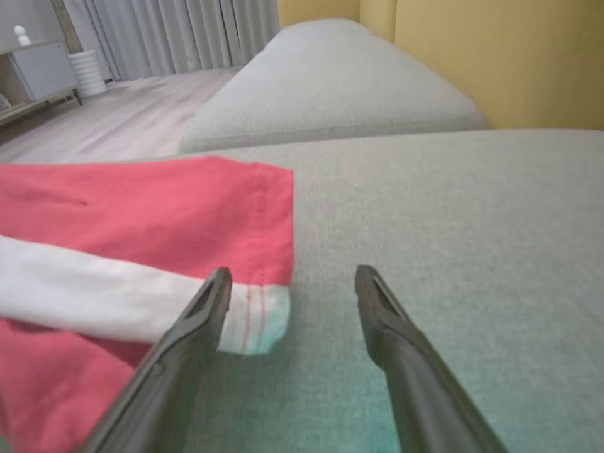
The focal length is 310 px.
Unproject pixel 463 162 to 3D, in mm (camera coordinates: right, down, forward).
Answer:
(139, -55, 277)

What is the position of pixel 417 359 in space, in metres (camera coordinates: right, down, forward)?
(0.027, 0.031, 0.070)

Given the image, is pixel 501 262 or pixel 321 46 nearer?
pixel 501 262

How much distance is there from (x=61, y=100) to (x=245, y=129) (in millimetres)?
3167

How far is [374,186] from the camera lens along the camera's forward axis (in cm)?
24.7

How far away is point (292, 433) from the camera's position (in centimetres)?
11.0

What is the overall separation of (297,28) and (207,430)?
216.7 centimetres

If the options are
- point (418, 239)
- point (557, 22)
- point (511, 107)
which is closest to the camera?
point (418, 239)

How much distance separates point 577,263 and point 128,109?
105.60 inches

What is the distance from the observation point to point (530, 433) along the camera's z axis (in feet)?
0.347

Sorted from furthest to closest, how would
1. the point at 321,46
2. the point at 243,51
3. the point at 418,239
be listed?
the point at 243,51 → the point at 321,46 → the point at 418,239

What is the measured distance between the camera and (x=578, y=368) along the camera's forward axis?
0.123m

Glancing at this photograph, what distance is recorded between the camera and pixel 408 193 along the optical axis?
0.235 m

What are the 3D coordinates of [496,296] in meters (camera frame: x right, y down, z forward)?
(0.096, 0.035, 0.154)

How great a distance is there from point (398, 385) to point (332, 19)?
8.512 feet

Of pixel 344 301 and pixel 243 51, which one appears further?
pixel 243 51

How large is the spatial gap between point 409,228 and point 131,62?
160.06 inches

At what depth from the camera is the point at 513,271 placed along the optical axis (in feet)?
0.544

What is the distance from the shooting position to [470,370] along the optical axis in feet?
0.410

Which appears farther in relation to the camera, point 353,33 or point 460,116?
point 353,33

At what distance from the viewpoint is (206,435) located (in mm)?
111

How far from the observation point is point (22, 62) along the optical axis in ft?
6.680

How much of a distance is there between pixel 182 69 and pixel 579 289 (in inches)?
153.97
